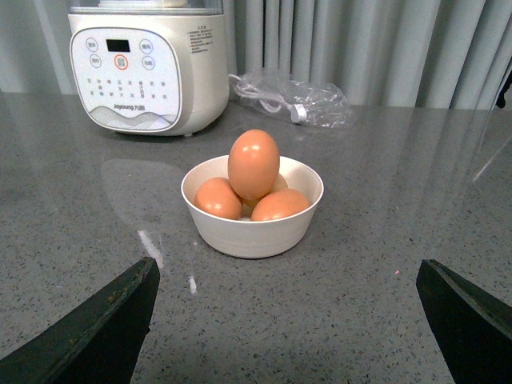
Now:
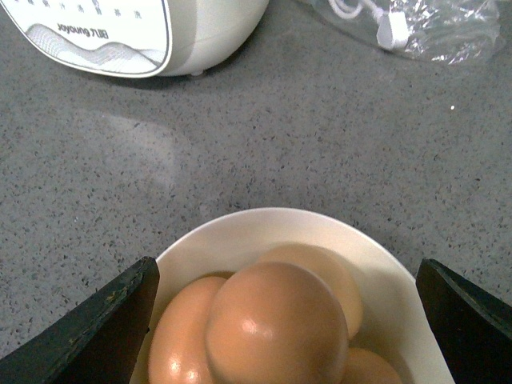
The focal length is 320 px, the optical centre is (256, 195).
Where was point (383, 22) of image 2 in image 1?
[292, 109]
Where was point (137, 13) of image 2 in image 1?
[164, 95]
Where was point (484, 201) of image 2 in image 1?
[350, 171]
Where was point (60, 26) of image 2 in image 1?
[115, 105]
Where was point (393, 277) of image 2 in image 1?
[297, 166]
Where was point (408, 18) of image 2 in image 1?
[304, 105]
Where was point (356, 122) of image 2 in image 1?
[283, 149]
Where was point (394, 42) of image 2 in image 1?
[299, 117]
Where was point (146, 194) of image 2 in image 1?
[170, 179]
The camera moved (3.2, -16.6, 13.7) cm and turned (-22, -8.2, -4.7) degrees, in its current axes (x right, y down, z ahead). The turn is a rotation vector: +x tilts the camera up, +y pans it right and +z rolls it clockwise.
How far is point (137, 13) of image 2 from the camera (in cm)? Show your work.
Match in image 1: (164, 95)
Lens distortion: small
Corrected for the turn = (164, 95) rotated by (22, 8.2, 4.7) degrees = (213, -68)
Parallax in y = -68 − 13 = -81 px
Pixels from centre = -68 − 195 = -263 px
Depth = (focal length × move down − pixels from centre × move ahead) ÷ parallax = (320 × (-16.6) − (-263) × 13.7) ÷ (-81) = (-5312 − (-3603.1)) ÷ (-81) = -1708.9 ÷ (-81) = 21.1 cm
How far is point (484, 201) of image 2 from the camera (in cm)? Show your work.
Match in image 1: (350, 171)
Lens distortion: small
Corrected for the turn = (350, 171) rotated by (22, 8.2, 4.7) degrees = (424, 43)
Parallax in y = 43 − 201 = -158 px
Pixels from centre = 43 − 195 = -152 px
Depth = (focal length × move down − pixels from centre × move ahead) ÷ parallax = (320 × (-16.6) − (-152) × 13.7) ÷ (-158) = (-5312 − (-2082.4)) ÷ (-158) = -3229.6 ÷ (-158) = 20.4 cm
